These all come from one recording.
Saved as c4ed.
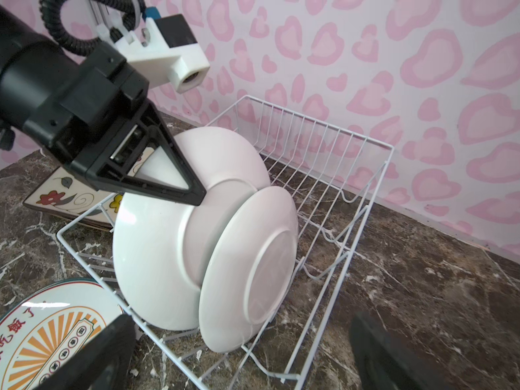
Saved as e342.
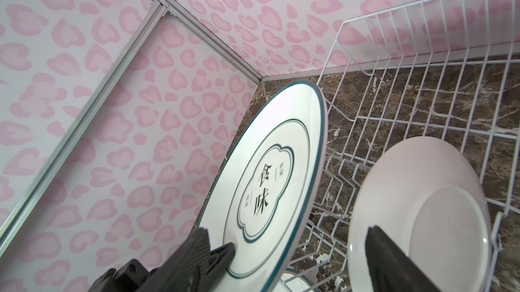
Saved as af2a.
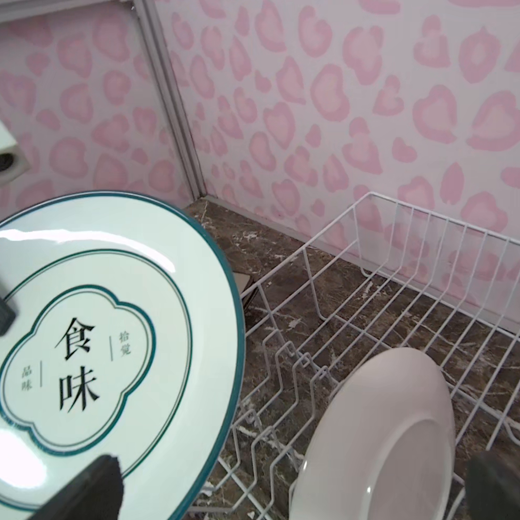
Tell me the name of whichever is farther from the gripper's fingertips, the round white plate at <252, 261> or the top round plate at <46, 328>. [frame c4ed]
top round plate
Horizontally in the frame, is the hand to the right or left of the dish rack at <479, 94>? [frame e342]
left
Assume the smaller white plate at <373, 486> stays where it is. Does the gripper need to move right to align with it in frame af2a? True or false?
true
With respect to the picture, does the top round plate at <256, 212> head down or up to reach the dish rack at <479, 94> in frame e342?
up
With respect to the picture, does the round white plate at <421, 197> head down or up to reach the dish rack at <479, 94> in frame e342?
up
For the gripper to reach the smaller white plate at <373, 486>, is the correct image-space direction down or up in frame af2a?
down
